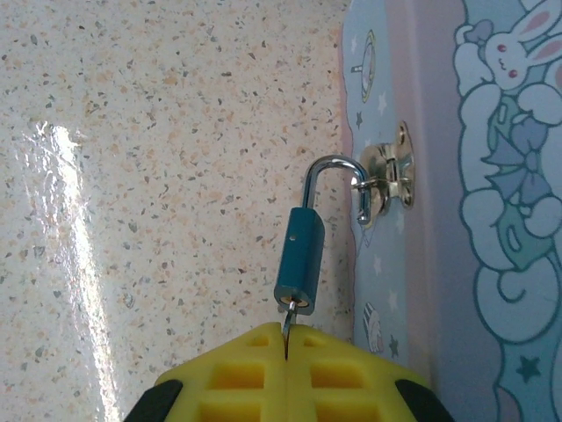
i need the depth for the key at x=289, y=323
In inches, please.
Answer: About 3.5 in.
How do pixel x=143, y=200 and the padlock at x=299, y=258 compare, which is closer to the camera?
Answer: The padlock at x=299, y=258 is closest.
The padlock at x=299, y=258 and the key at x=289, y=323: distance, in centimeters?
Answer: About 1.7 cm.
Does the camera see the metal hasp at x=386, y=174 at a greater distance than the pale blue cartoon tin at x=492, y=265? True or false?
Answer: True.
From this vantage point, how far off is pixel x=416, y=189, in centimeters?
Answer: 7.7 cm or so.
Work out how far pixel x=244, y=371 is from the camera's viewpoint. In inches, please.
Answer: It's roughly 2.9 in from the lens.
